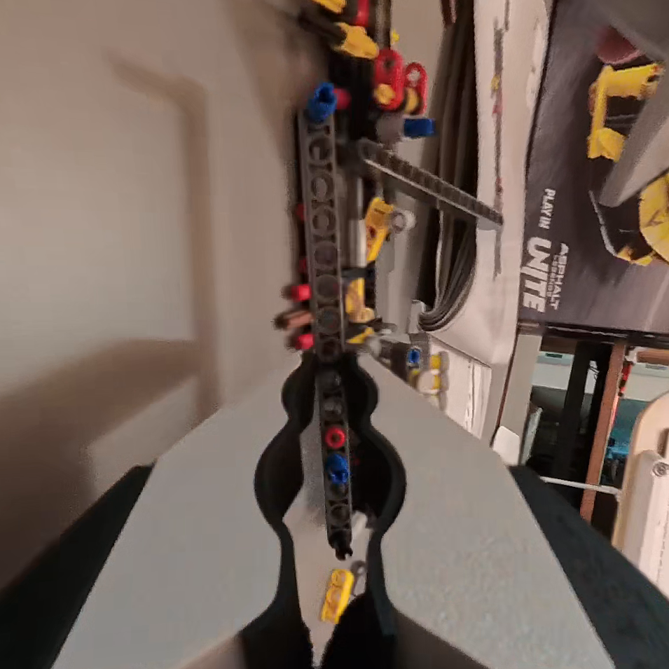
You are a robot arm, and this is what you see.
distance from camera to the long dark grey beam at 316,181:
14.5 cm
pixel 10,16 camera range:
10.3 cm
pixel 610,86 depth estimate:
45.6 cm
distance camera to pixel 183,457:
9.5 cm
